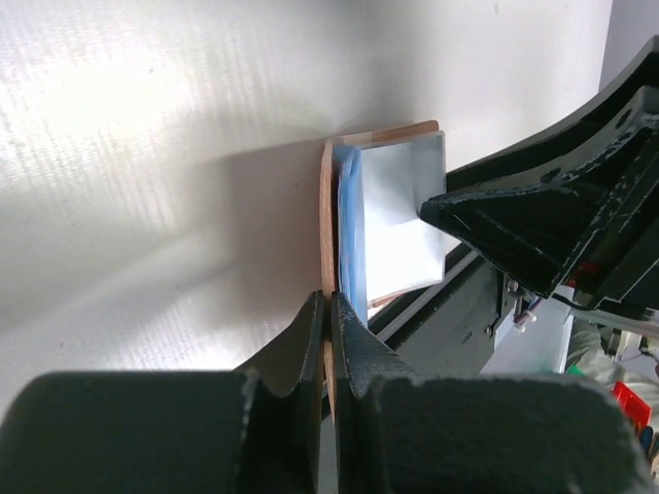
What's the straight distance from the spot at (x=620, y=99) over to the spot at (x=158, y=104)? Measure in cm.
19.3
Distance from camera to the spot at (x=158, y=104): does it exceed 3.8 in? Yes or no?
yes
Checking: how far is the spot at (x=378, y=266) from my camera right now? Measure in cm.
21.3
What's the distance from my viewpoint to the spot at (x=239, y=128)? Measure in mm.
155
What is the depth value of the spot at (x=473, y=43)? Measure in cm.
27.5
